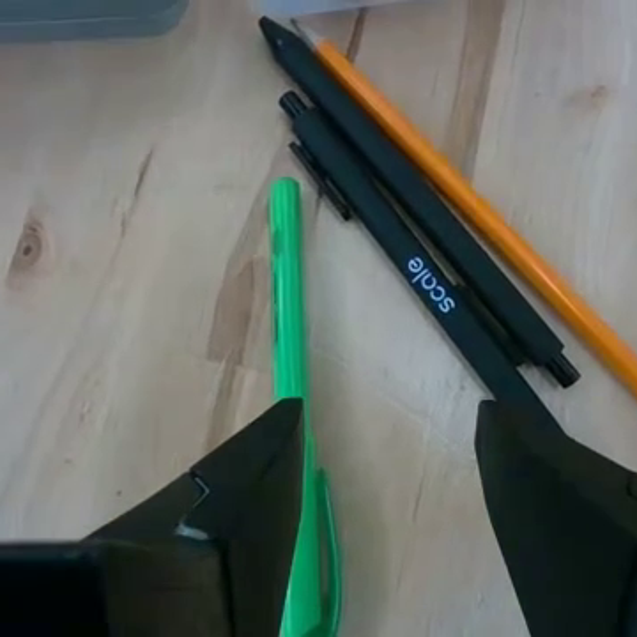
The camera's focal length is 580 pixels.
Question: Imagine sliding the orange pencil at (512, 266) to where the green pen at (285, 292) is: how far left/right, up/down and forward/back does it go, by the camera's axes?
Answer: 68mm to the left; 8mm down; 4mm back

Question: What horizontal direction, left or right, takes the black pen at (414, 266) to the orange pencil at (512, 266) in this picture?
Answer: Right

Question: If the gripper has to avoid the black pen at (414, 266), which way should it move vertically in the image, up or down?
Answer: Down

